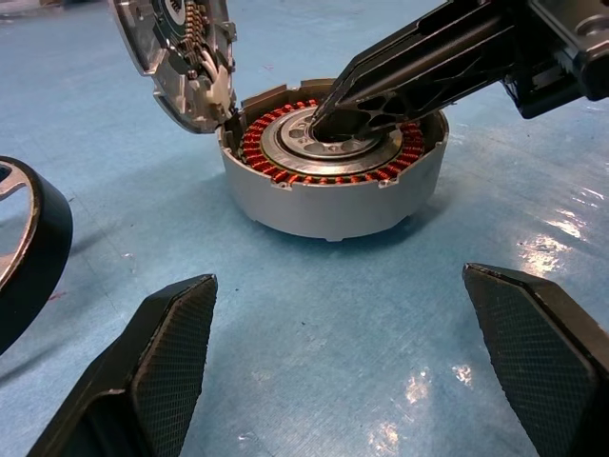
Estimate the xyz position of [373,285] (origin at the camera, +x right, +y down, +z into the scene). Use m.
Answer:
(0.025, 0.019, 0.139)

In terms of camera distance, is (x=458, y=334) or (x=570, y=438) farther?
(x=458, y=334)

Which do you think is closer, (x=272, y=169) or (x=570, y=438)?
(x=570, y=438)

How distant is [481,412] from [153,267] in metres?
0.123

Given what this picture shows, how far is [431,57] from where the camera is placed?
0.118m

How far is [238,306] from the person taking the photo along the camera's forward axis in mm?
132

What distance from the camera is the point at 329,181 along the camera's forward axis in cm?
13.9

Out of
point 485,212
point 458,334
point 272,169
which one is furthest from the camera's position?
point 485,212

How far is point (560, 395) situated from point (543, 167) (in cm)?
15.9

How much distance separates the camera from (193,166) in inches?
7.85

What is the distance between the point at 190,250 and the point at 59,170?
0.105m

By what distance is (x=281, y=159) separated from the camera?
0.482 ft

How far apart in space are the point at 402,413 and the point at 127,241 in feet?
0.410

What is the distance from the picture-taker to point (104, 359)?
0.215 ft

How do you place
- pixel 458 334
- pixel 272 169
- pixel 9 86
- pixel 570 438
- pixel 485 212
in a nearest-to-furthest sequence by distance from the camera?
pixel 570 438
pixel 458 334
pixel 272 169
pixel 485 212
pixel 9 86

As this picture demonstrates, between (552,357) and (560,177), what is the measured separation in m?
0.149

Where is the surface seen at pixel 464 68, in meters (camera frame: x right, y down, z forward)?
(0.050, -0.052, 0.116)

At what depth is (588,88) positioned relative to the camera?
0.292 ft

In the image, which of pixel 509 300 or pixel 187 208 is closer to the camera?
pixel 509 300

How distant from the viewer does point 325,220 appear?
13.6cm

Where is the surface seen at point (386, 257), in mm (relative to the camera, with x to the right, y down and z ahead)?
(32, 10, 148)

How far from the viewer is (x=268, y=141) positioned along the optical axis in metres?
0.158

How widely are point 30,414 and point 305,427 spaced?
0.259 feet
